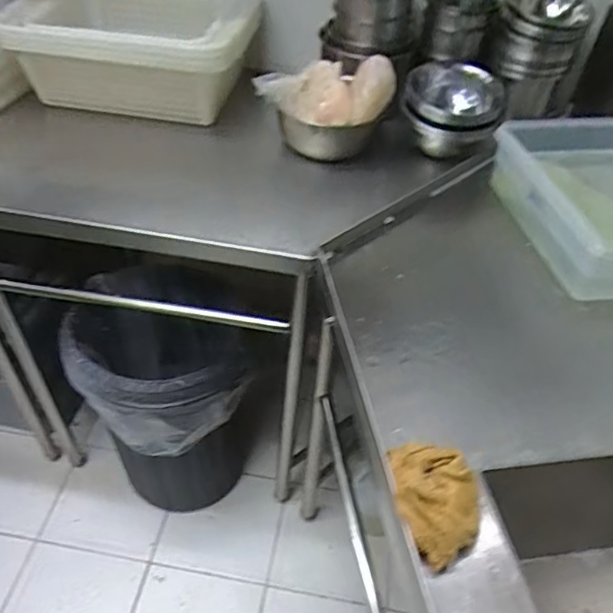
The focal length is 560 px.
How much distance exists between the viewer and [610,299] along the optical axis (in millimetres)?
848

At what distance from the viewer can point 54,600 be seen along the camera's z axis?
1.223 metres

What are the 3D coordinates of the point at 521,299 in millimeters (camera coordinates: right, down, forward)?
(308, -2, 823)

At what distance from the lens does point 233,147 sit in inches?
46.27

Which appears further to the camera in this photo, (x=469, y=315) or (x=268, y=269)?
(x=268, y=269)

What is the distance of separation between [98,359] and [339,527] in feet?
2.422

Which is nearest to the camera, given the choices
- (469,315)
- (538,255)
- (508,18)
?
(469,315)

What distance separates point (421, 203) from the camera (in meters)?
1.039

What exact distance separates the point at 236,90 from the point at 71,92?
0.321m

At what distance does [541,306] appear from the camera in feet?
2.672

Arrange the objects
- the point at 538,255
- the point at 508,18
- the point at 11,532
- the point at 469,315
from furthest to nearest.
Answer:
the point at 11,532 > the point at 508,18 > the point at 538,255 > the point at 469,315

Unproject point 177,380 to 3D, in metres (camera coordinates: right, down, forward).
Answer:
(-0.245, 0.145, 1.037)

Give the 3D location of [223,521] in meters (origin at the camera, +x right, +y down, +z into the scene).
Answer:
(-0.218, 0.567, 1.379)

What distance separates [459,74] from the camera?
1.101 meters

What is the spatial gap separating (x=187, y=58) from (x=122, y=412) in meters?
0.616

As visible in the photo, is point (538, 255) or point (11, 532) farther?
point (11, 532)

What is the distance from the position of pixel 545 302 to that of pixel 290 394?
631mm

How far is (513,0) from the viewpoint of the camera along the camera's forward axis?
1.157m

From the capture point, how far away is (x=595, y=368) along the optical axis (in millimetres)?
763

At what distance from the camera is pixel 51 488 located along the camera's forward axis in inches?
55.44

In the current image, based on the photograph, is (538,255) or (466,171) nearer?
(538,255)

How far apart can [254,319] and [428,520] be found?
561mm

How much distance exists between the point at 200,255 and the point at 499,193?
1.672ft
